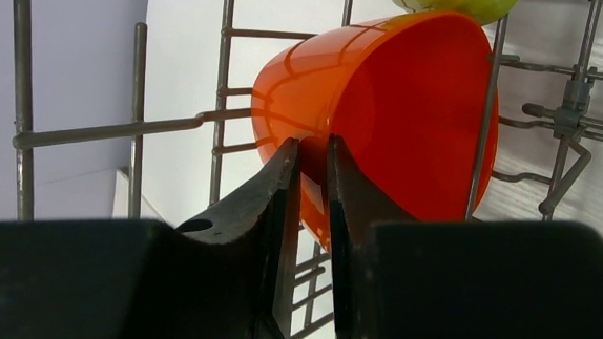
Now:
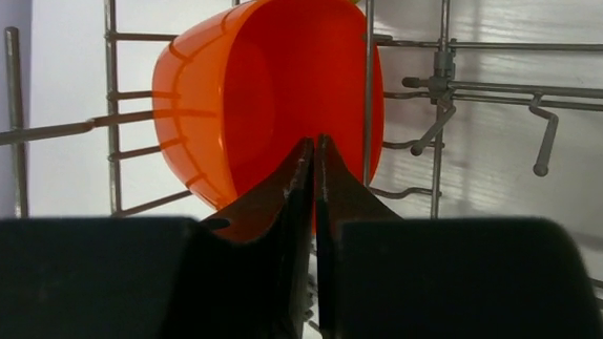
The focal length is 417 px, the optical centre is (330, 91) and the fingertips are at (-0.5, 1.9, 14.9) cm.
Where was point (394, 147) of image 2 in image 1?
[504, 179]
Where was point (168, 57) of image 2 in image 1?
[275, 68]
